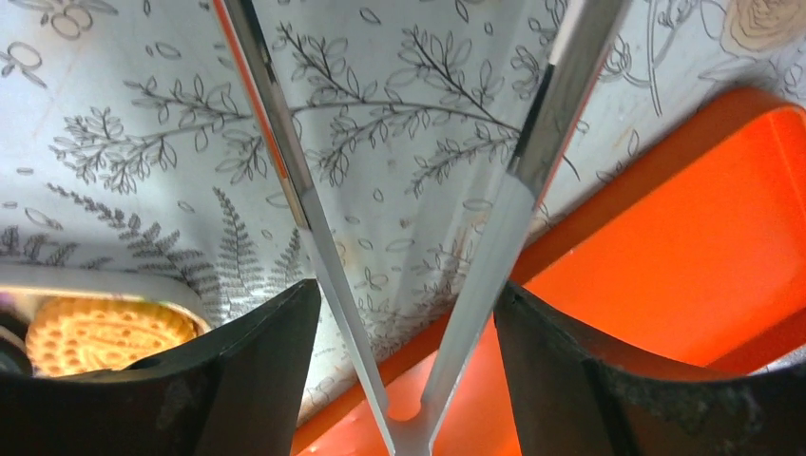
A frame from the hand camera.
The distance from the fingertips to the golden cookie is 4.1 in.
